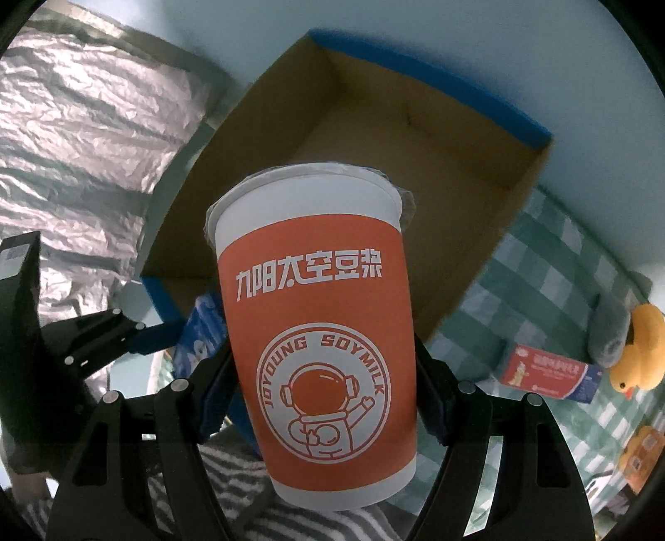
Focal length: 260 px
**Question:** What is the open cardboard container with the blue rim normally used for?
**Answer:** It is normally used for holding or storing items.

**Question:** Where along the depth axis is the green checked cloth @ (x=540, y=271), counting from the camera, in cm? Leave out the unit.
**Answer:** 16.1

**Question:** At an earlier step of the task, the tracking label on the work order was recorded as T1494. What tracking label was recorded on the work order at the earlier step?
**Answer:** The tracking label recorded on the work order was T1494.

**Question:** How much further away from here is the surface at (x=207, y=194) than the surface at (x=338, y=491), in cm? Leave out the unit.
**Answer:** 12.6

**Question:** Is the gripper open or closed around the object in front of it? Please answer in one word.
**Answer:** Closed

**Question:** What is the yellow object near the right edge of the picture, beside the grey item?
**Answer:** A yellow toy duck

